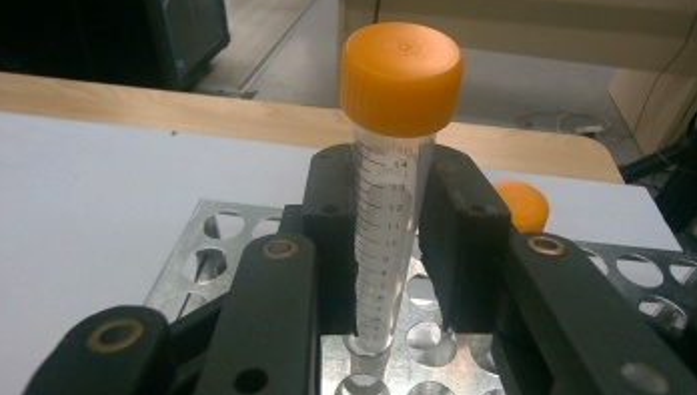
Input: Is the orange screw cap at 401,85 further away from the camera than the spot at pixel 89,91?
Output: No.
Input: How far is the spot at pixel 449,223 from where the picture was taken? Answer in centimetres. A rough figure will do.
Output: 8
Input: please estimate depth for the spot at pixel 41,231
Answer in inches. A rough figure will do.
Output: 12
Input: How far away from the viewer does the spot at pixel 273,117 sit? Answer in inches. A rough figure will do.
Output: 18
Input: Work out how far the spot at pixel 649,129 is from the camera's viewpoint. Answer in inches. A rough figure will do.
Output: 59
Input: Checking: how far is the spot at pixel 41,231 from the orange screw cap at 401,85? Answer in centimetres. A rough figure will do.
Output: 32
